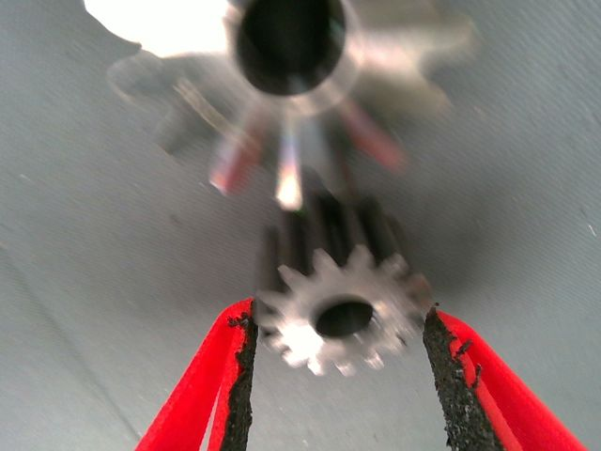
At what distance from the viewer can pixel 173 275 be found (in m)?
0.11

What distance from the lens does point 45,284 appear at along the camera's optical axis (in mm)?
108

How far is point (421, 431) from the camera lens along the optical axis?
0.18 metres

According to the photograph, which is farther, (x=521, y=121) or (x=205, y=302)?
(x=205, y=302)

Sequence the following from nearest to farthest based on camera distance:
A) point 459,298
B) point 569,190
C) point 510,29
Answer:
point 510,29 → point 569,190 → point 459,298

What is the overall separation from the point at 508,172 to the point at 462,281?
41mm

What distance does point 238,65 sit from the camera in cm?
5.2

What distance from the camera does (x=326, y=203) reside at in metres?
0.10

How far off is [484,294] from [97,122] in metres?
0.13

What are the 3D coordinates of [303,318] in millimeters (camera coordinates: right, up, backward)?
(-1, -20, -83)

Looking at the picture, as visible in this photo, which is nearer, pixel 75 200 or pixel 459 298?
pixel 75 200

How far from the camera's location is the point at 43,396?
0.14 m

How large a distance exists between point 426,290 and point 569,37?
0.06 m

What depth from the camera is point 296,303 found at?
0.08 m

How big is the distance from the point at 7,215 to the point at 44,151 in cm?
2.3

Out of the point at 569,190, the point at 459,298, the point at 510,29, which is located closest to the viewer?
the point at 510,29

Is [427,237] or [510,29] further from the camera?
[427,237]

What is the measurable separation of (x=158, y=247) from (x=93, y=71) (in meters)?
0.05

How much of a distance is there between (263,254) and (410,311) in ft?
0.13

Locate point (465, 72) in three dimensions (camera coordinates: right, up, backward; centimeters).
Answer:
(3.6, 3.6, -8.3)

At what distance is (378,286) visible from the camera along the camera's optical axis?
0.262 feet

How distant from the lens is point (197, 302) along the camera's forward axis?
11.7 centimetres

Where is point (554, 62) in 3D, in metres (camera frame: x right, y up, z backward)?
(0.057, 0.038, -0.083)
